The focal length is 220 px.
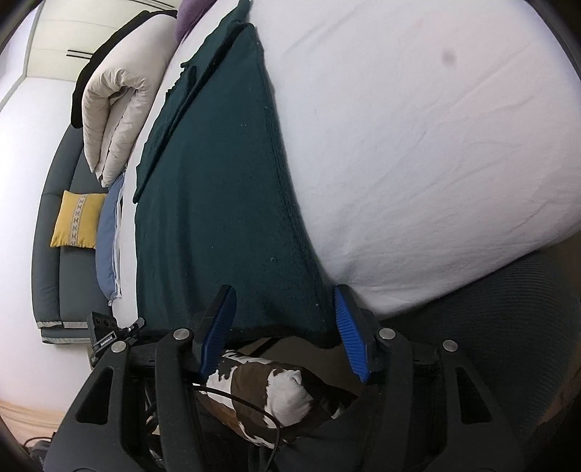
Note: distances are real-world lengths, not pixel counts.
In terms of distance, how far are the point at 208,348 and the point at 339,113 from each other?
0.138m

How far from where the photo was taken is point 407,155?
0.294 ft

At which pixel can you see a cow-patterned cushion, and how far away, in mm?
[276, 392], 219 mm

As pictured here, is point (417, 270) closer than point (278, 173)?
Yes

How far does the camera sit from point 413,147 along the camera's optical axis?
87 mm

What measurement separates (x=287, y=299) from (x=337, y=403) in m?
0.214

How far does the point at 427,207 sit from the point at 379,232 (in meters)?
0.026

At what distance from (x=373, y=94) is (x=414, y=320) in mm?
128

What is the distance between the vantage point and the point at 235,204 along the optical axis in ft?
0.599

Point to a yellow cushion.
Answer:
(78, 223)

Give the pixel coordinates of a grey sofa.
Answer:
[55, 272]

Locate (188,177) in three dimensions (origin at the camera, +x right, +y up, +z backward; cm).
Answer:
(-12.5, 7.9, -26.8)

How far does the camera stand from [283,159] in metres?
0.147

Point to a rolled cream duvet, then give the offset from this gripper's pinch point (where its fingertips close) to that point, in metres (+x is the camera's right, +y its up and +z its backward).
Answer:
[116, 109], offset (-0.833, 0.670, -0.623)

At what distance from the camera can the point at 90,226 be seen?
3.504ft

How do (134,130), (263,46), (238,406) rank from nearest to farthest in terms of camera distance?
(263,46)
(238,406)
(134,130)

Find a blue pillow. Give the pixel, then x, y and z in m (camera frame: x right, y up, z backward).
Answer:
(109,236), at (-0.965, 0.005, -0.974)

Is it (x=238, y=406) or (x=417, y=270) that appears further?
(x=238, y=406)

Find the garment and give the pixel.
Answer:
[218, 218]

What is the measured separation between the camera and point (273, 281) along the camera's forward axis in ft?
0.479

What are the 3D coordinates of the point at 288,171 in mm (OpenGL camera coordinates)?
(3, 43, -145)

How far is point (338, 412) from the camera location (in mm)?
227

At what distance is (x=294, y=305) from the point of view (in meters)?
0.134
